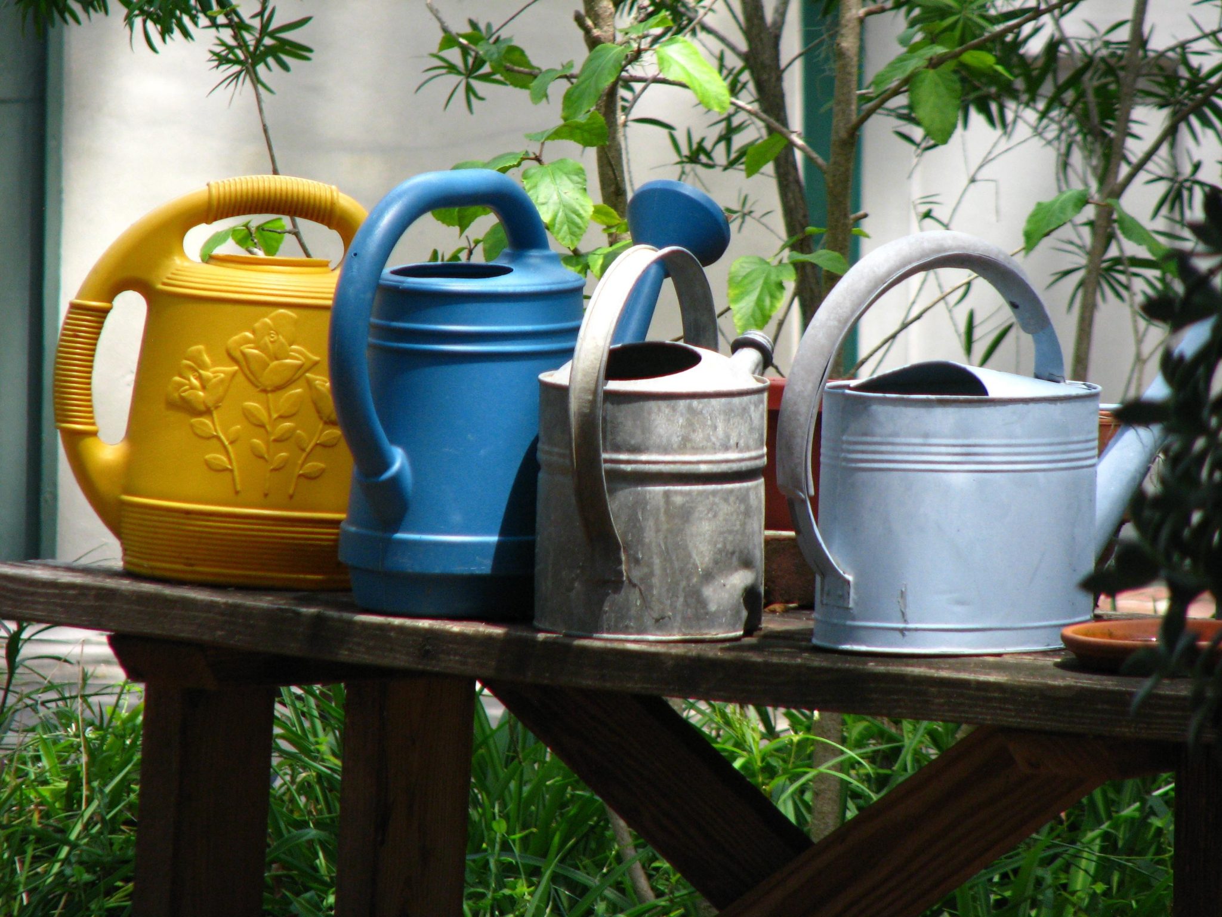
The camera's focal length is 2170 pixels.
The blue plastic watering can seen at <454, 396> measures 0.17m across.
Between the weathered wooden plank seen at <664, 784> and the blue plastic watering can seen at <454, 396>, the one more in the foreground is the blue plastic watering can.
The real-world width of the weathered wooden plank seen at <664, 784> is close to 0.10m.
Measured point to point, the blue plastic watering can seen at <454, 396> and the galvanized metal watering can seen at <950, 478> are 0.40m apart.
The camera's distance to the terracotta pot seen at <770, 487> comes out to 1.89m.
